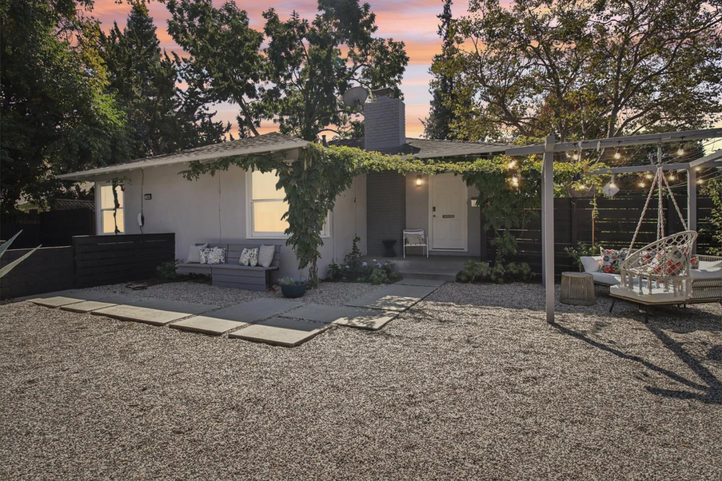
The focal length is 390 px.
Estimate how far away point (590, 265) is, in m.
6.301
